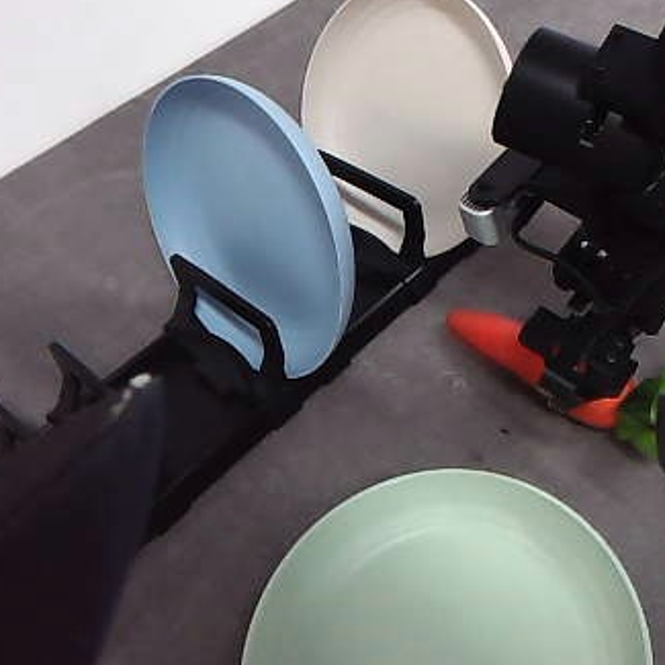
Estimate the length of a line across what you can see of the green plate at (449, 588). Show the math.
Physical size ≈ 18.8 cm
Edges: (267, 588), (633, 588)
Apparent size = 633 − 267 = 366 px
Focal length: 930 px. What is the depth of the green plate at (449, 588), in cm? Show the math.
Distance = focal length × physical size ÷ apparent size = 930 × 18.8 ÷ 366 = 47.8 cm
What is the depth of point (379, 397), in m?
0.606
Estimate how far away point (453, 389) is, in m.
0.603
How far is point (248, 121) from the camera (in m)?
0.566
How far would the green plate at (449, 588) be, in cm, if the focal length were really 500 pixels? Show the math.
Distance = focal length × physical size ÷ apparent size = 500 × 18.8 ÷ 366 = 25.7 cm
